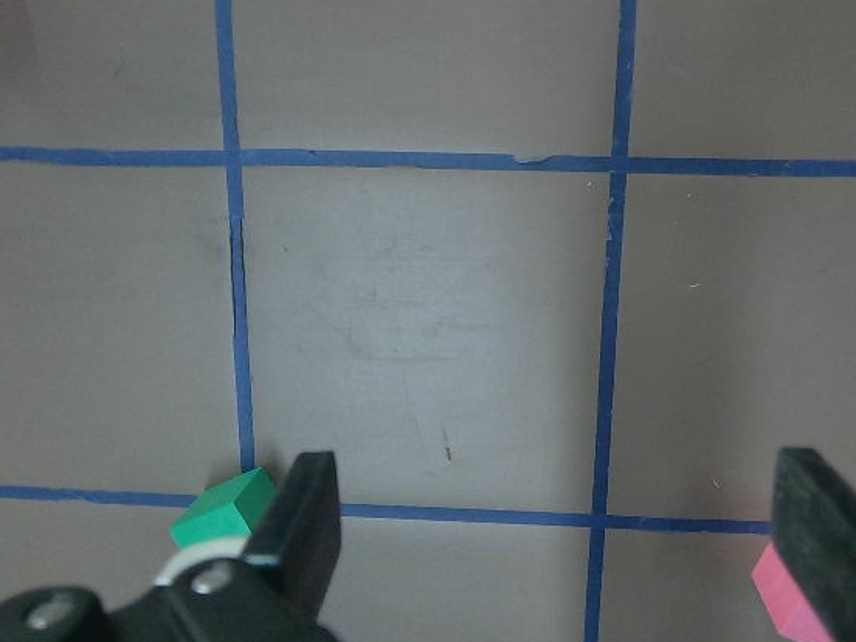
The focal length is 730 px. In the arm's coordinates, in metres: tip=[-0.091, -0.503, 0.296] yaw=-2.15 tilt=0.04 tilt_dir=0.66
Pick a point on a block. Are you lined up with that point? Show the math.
Block: at (230, 509)
Spot straight below the gripper: (551, 259)
Error right in the picture ≈ -0.200 m
Error up in the picture ≈ -0.150 m
Picture right, in the arm's axes = (cos(yaw), sin(yaw)) = (cos(-2.15), sin(-2.15)) = (-0.547, -0.837)
Picture up, in the arm's axes = (-sin(yaw), cos(yaw)) = (0.837, -0.547)
Move = error right * picture right + error up * picture up = -0.200 * (-0.547, -0.837) + (-0.150) * (0.837, -0.547) = (-0.016, 0.249) m
Target = tip + move = (-0.091, -0.503) + (-0.016, 0.249) = (-0.107, -0.254) m
Distance to move = sqrt((-0.016)^2 + 0.249^2) = 0.250 m
Lined up (within 0.02 m)? 0.250 >= 0.02, so no
